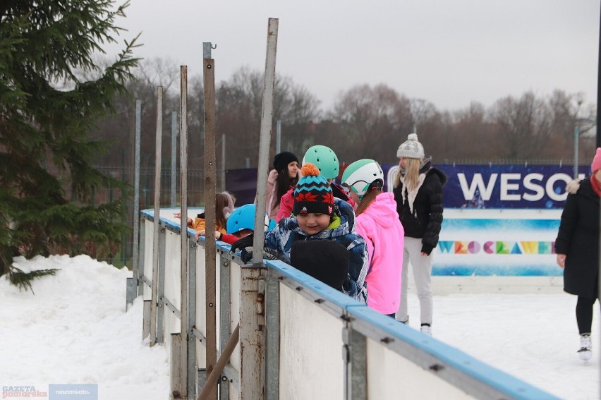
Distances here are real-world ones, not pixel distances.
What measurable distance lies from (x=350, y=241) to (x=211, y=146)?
1815 millimetres

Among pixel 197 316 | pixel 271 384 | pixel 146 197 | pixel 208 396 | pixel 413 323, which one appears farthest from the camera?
pixel 146 197

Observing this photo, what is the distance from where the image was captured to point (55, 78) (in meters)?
21.6

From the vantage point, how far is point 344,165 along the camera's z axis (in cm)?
2101

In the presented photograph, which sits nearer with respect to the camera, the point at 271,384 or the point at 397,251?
the point at 271,384

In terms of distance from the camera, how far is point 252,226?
28.3 feet

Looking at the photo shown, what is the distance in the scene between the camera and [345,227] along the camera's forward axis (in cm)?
639

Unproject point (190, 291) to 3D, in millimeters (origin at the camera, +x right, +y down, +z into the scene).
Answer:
(-803, 666, 10323)

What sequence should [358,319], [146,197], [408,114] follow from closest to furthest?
[358,319] < [146,197] < [408,114]

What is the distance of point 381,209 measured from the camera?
328 inches

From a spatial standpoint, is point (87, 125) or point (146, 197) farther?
point (146, 197)

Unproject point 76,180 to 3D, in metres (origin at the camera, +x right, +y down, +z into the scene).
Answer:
(-3.49, -0.31, 21.97)

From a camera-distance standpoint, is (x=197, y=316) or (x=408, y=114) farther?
(x=408, y=114)

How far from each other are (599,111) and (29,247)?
17506 millimetres

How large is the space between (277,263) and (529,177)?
1590 cm

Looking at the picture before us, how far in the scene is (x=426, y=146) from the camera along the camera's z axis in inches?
2311

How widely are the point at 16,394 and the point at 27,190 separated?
34.9 ft

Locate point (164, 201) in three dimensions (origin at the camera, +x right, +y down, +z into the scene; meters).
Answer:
(-2.57, 0.03, 26.67)

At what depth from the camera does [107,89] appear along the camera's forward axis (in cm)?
2140

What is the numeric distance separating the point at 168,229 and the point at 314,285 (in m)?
9.13

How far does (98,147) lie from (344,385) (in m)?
18.4

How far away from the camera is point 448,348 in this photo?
2.79 metres

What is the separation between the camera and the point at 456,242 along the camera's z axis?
20897 mm
